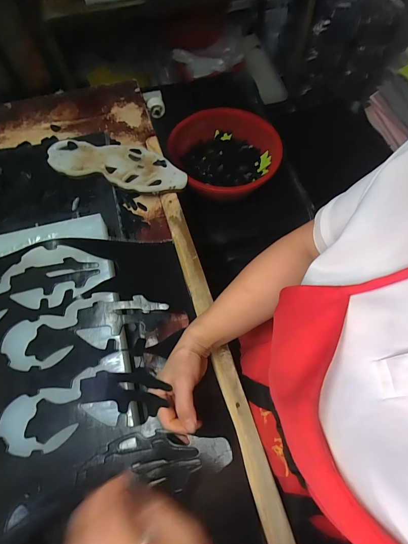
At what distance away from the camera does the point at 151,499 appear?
0.768 feet

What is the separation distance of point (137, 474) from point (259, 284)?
0.277 metres

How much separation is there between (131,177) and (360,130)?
1.472 metres

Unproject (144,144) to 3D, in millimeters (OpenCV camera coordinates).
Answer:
(-128, -274, 661)

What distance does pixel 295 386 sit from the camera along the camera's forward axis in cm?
23.8

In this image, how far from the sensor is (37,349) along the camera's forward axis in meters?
0.417

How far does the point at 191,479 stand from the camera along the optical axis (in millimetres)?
342

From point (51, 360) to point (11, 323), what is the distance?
0.087 m

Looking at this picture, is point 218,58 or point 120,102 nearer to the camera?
point 120,102

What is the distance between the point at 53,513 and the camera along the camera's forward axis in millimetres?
326

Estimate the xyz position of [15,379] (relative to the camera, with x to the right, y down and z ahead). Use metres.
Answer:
(-0.254, 0.147, 0.397)

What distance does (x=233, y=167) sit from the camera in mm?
1143

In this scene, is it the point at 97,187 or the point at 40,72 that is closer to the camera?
the point at 97,187

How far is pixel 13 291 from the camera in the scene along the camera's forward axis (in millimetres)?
457

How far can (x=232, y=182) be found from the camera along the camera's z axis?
1.124 m

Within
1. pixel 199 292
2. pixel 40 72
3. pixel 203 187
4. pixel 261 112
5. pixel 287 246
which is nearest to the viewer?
pixel 287 246

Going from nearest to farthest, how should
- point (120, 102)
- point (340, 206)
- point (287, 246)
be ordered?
point (340, 206)
point (287, 246)
point (120, 102)

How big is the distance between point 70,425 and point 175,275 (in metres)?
0.267

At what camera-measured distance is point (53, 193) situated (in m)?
0.585

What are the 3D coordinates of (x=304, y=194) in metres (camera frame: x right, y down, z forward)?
(0.364, -0.277, 1.089)

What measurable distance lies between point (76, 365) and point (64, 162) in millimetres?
396

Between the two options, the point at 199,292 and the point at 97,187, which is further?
the point at 97,187

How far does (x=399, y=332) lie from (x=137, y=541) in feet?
0.801
